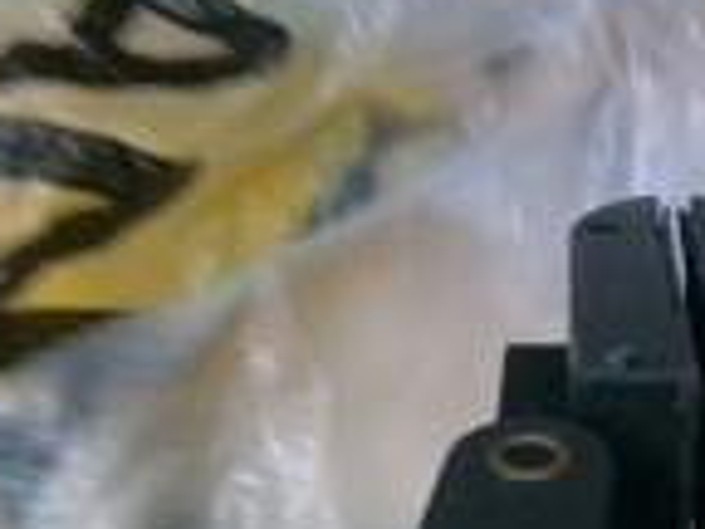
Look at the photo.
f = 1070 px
Looking at the point at (658,355) and the point at (325,80), the camera sits closer to the point at (658,355).
Taking depth into account, the point at (168,335) and the point at (536,183) are 0.041m apart.
The point at (399,521) lies at roughly 0.101m from the camera.
Along the camera's viewing axis, the point at (638,90) is 0.118m out.
A string stretched from the point at (638,90) to the point at (423,364) would measure 0.040m.
distance from the point at (399,521) to the point at (325,80) is roughly 0.044m
